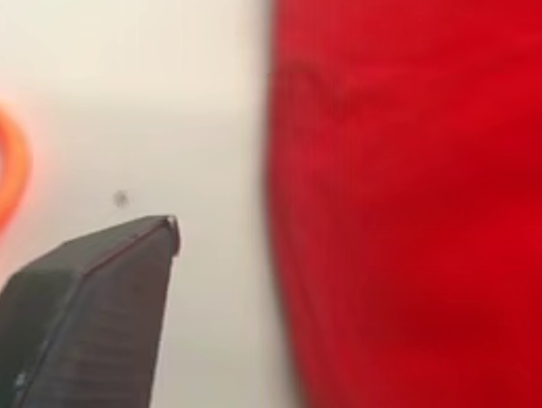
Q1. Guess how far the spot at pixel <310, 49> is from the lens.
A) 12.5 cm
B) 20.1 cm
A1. B

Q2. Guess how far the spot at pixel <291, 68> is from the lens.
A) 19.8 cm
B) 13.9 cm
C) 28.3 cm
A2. A

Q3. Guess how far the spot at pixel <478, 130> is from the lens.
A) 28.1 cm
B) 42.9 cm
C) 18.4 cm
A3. C

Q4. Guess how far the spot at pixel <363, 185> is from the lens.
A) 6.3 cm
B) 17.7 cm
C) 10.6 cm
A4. B

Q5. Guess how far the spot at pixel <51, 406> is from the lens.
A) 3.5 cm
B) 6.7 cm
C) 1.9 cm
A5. B

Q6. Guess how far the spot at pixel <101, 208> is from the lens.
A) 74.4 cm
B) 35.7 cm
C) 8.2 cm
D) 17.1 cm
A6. D

